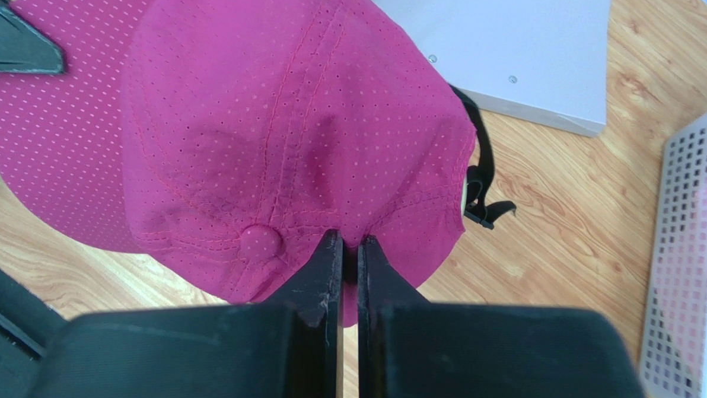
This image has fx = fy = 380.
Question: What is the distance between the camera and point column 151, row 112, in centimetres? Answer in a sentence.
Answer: The z-distance from the camera to point column 151, row 112 is 13.5 cm.

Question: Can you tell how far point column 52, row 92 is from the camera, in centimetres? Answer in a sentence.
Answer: Point column 52, row 92 lies at roughly 18.3 cm from the camera.

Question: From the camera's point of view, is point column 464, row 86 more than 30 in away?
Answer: Nope.

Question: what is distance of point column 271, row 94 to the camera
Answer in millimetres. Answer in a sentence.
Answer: From the lens, point column 271, row 94 is about 126 mm away.

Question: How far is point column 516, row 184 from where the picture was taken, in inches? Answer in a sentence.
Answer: The camera is separated from point column 516, row 184 by 15.8 in.

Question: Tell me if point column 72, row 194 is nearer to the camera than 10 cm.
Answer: Nope.

